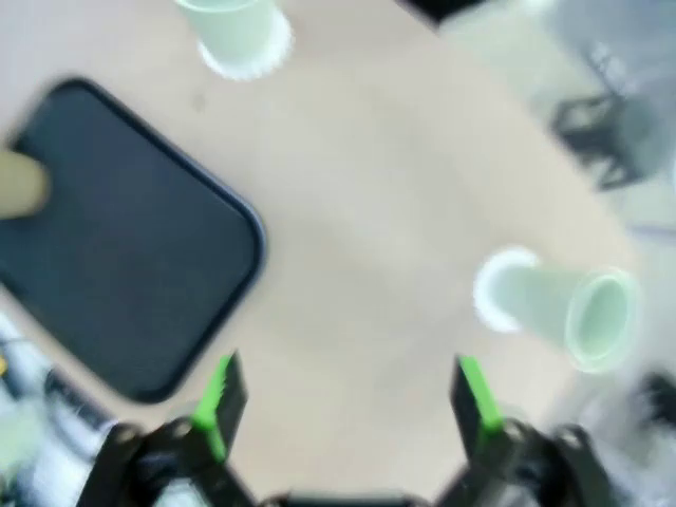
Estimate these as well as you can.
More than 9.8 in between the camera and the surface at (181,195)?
Yes.

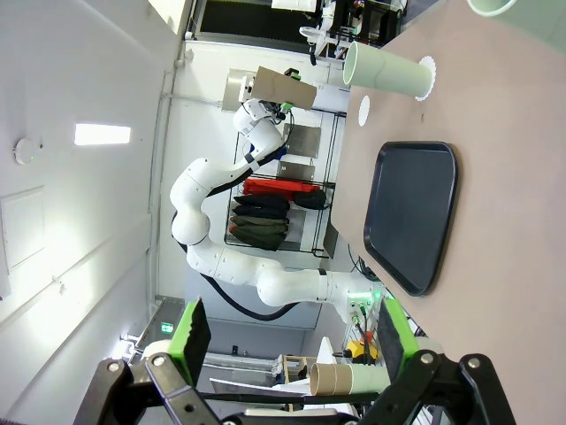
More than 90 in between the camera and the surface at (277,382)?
Yes.

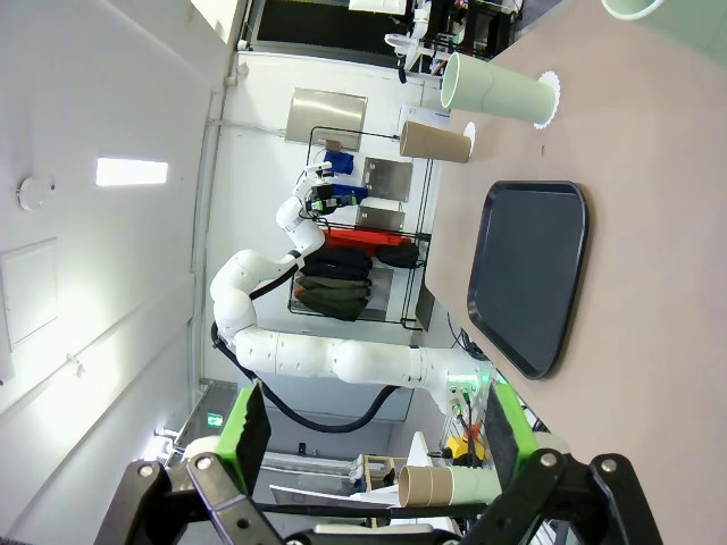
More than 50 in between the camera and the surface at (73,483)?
Yes.

